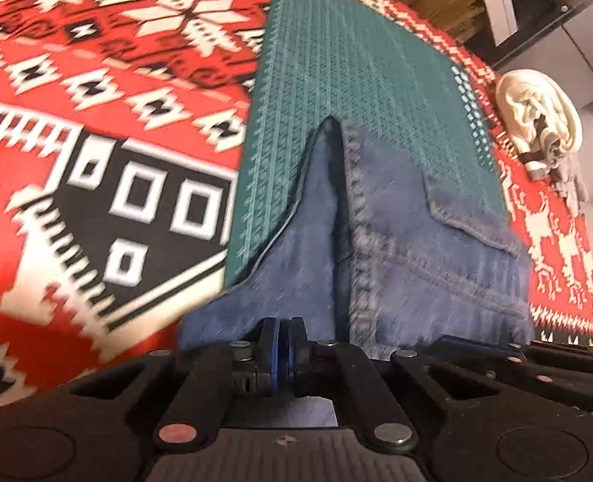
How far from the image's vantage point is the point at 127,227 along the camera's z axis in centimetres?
16.9

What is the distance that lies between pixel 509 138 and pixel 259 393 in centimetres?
50.1

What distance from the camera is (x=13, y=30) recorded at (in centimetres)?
15.8

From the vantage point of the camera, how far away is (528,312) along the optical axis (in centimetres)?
27.4

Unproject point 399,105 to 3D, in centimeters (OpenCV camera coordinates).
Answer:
(9.7, -12.6, 31.6)

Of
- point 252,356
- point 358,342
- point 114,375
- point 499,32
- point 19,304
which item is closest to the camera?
point 114,375

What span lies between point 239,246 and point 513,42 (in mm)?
1599

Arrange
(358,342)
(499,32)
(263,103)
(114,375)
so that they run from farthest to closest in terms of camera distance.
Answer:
(499,32)
(263,103)
(358,342)
(114,375)

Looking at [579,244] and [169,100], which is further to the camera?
[579,244]

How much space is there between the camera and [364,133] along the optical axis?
0.228 meters

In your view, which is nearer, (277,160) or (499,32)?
(277,160)

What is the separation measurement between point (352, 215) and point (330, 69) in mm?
151

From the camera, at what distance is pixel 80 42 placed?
182 mm

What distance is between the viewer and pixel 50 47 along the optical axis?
0.170 m

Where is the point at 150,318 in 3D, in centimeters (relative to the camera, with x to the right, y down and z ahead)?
(-7.0, 3.7, 16.1)

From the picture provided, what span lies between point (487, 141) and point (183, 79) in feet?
1.171

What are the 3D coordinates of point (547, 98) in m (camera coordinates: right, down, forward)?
(0.355, -0.200, 0.397)

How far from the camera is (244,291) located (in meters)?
0.161

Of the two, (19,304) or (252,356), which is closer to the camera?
(252,356)

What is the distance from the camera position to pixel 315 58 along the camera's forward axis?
0.918 ft

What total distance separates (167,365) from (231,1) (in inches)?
11.56

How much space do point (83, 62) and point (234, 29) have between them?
12.2 cm

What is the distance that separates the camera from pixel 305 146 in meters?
0.240
